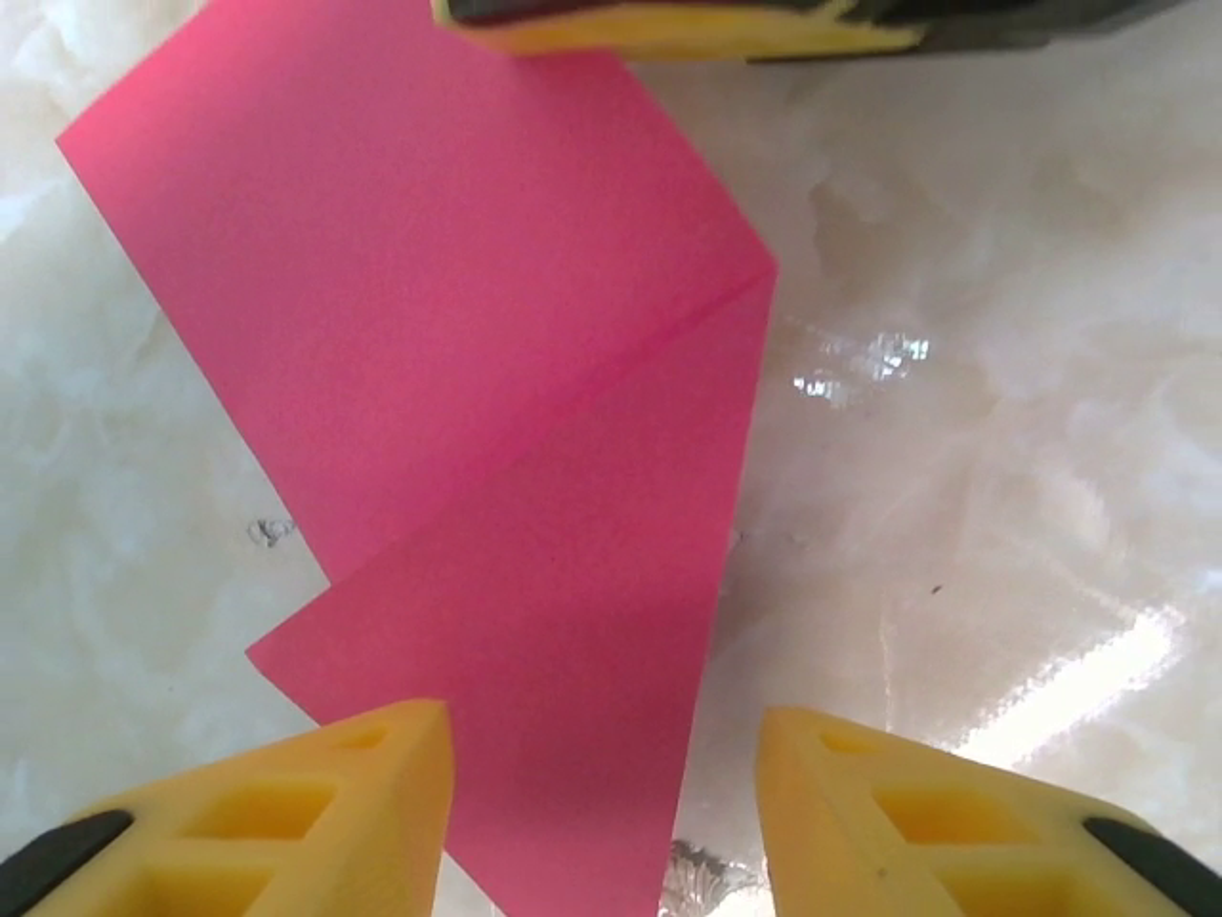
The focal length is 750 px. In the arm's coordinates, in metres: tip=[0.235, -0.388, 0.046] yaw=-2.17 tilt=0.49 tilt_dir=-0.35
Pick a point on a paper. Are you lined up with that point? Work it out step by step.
Paper: pixel (461, 285)
Where the gripper would land: (628, 677)
Gap right in the picture ~ -0.029 m
Gap up in the picture ~ 0.066 m
Picture right, in the arm's axes = (cos(yaw), sin(yaw)) = (cos(-2.17), sin(-2.17)) = (-0.564, -0.826)
Picture up, in the arm's axes = (-sin(yaw), cos(yaw)) = (0.826, -0.564)
Move = gap right * picture right + gap up * picture up = -0.029 * (-0.564, -0.826) + 0.066 * (0.826, -0.564) = (0.071, -0.013) m
Target = tip + move = (0.235, -0.388) + (0.071, -0.013) = (0.306, -0.401) m
Distance to move = sqrt(0.071**2 + (-0.013)**2) = 0.072 m
Lined up (within 0.02 m)? 0.072 >= 0.02, so no
